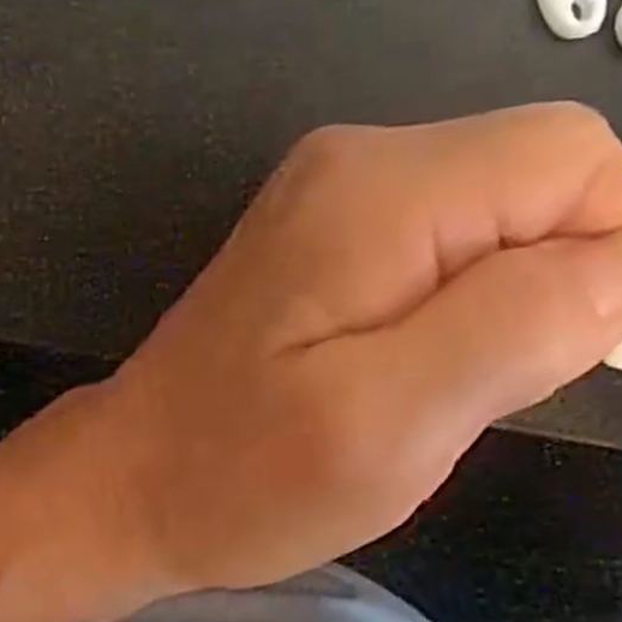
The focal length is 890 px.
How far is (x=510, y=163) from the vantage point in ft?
0.461

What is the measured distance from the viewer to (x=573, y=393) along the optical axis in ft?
0.701

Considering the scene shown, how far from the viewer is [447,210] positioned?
13.6 centimetres

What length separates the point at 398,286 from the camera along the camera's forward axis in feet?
0.441

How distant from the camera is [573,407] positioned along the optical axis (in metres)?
0.214

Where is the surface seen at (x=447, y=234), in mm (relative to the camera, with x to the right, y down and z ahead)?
(20, -12, 137)

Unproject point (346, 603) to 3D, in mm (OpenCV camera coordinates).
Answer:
(12, 102, 318)

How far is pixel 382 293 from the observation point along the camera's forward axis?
13.4 cm

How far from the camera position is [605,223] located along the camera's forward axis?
5.99 inches

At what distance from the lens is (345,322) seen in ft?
0.437

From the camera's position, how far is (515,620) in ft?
2.486

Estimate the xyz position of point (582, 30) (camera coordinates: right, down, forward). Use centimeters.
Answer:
(6.4, -6.7, 21.7)

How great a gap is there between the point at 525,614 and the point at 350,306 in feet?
2.295
